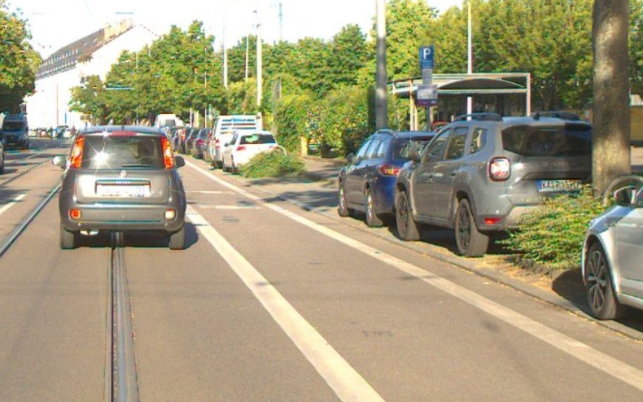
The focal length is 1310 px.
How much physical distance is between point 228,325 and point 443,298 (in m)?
2.65

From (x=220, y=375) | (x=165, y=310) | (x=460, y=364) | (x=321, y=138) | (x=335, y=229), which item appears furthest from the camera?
(x=321, y=138)

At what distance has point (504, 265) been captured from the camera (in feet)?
48.1

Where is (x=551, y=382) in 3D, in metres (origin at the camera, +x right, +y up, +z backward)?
(1.39, -1.05, -8.38)

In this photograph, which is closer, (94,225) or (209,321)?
(209,321)

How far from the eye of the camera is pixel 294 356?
9.03 meters

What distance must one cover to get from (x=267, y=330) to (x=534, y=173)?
6.07 m

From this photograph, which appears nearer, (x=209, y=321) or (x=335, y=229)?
(x=209, y=321)

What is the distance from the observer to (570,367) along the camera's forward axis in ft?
29.3

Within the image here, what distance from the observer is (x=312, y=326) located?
34.0ft

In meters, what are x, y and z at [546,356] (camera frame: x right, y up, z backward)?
(1.53, -1.01, -9.39)

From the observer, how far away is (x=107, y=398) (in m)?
7.45

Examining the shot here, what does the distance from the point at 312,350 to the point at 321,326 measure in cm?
103

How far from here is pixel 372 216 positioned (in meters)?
21.1

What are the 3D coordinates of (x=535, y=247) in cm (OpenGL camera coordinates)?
(218, -45, -1399)

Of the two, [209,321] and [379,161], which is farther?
[379,161]

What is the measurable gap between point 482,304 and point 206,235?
7.74 meters

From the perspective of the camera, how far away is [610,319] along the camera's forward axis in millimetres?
11057

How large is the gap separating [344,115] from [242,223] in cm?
2698

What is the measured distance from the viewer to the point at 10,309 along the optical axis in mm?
10899

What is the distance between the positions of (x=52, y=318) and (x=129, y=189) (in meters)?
5.36

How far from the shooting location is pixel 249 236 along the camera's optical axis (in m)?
19.0

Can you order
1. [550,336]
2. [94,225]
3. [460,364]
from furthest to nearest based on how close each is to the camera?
[94,225]
[550,336]
[460,364]
